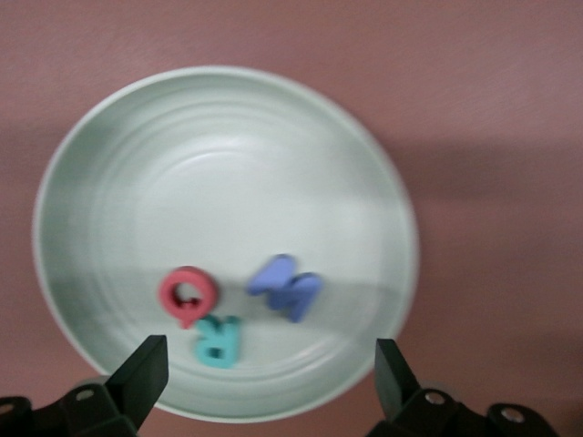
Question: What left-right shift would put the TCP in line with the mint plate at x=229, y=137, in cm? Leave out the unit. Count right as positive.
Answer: -2.5

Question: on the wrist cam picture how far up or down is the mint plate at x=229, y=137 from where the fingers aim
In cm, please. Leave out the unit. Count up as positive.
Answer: +10.6

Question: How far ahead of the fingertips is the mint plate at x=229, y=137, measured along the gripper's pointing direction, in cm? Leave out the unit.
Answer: 3.5

